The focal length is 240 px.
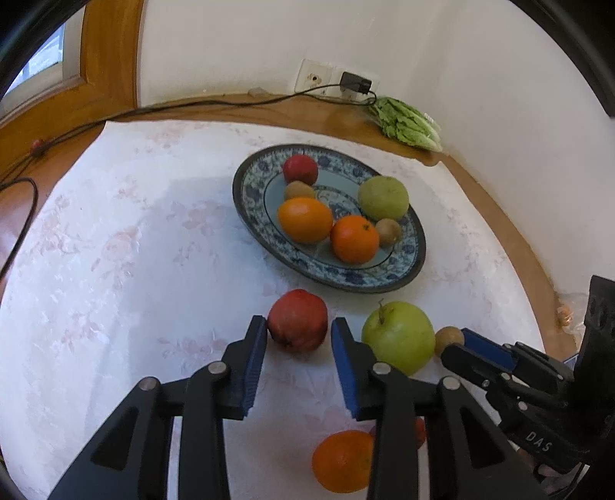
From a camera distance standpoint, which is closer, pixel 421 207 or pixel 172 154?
pixel 172 154

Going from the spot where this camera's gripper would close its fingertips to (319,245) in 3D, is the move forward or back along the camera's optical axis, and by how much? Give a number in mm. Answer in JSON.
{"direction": "forward", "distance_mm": 43}

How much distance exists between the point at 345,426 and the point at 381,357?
0.05 m

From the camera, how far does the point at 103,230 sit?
133 mm

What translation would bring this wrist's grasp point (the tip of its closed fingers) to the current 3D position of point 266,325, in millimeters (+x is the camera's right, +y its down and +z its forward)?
(-15, -3, -13)

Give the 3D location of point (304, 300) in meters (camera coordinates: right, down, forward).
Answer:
(0.003, 0.018, 0.117)

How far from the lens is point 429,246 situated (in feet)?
0.74

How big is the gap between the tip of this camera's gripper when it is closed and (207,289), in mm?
58

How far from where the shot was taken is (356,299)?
0.530ft

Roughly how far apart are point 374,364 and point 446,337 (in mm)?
89

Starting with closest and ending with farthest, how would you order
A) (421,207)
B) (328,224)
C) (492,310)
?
(328,224)
(492,310)
(421,207)

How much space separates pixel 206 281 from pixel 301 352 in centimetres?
7.1

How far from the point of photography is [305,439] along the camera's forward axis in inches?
3.98

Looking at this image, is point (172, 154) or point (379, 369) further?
point (172, 154)

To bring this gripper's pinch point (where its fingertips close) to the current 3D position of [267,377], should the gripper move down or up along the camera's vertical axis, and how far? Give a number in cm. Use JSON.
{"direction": "down", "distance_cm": 2.7}

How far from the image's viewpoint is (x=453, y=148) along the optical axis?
54.1 centimetres

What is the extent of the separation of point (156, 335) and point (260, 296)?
6.8 cm

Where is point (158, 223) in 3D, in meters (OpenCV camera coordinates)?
(-0.103, -0.030, 0.151)

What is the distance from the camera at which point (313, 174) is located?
193 mm

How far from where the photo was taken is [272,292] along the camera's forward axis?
147 mm

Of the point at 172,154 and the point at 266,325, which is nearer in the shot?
the point at 266,325

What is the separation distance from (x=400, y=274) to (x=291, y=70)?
482mm

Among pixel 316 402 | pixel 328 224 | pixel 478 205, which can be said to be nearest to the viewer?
pixel 316 402

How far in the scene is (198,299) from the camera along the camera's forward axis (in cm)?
13.0

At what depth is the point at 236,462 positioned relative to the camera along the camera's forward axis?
0.278 ft

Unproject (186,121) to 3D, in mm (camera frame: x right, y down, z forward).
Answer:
(-153, -196, 256)
